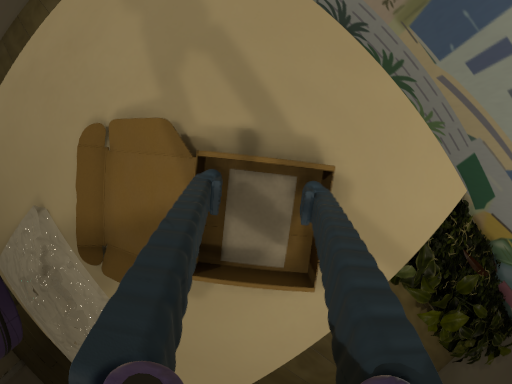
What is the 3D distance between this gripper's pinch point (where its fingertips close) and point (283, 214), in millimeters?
61

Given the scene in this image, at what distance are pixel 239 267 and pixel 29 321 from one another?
2036mm

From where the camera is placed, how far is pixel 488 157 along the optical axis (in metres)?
0.56

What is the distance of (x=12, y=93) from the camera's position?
33.0 centimetres

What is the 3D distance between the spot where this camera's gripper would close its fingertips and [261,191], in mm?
43

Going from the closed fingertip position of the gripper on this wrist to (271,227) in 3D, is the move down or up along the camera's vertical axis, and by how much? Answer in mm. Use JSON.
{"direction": "down", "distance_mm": 44}

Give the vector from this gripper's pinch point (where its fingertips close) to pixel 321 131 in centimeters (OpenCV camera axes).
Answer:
(8.3, -8.8, 3.8)

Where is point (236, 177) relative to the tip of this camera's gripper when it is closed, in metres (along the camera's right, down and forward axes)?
(-0.032, -0.024, 0.041)

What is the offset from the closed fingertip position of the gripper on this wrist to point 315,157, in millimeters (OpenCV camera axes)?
(75, -52, 42)

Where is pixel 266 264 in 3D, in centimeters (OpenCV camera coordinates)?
(1.5, 10.3, 35.7)

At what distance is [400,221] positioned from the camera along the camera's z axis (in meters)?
0.35

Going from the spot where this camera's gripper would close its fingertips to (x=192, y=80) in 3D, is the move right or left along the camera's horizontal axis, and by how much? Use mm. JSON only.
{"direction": "left", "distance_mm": 95}

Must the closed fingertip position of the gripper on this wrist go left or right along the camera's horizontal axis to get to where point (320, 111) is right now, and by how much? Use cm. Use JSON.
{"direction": "right", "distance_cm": 8.2}

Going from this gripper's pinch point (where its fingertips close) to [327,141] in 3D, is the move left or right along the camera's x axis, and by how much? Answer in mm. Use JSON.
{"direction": "right", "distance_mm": 92}

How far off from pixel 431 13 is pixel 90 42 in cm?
70.5

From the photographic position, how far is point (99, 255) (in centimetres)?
34.3

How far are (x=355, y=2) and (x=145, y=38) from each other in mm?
611

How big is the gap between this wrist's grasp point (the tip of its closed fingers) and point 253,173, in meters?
0.05

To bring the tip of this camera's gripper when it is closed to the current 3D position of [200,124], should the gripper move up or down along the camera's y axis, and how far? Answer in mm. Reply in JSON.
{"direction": "up", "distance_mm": 97}

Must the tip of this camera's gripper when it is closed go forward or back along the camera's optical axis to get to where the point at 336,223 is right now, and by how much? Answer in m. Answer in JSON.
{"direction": "back", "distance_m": 0.126}
